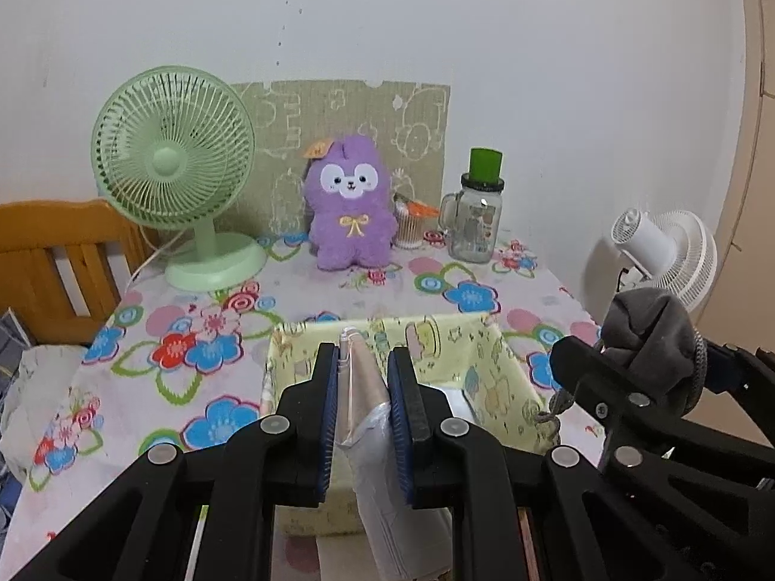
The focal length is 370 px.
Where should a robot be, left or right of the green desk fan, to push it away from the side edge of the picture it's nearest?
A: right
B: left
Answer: B: left
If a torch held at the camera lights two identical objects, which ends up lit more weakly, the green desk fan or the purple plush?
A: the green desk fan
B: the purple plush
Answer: B: the purple plush
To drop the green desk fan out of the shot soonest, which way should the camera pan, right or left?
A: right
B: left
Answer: A: right
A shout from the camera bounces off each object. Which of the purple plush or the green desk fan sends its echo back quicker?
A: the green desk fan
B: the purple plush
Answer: A: the green desk fan
